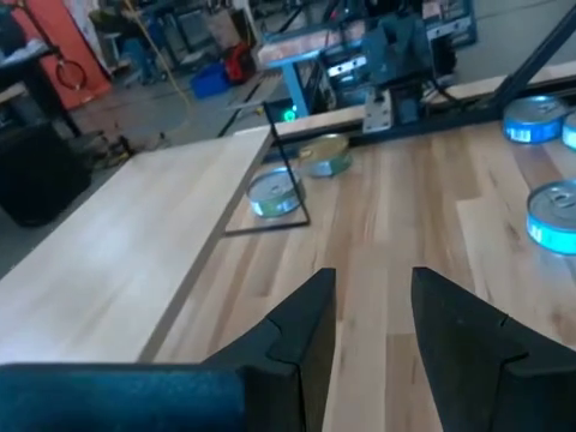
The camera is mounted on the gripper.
To line up with the silver-lidded tin seen at (574, 205), the gripper must shift right.
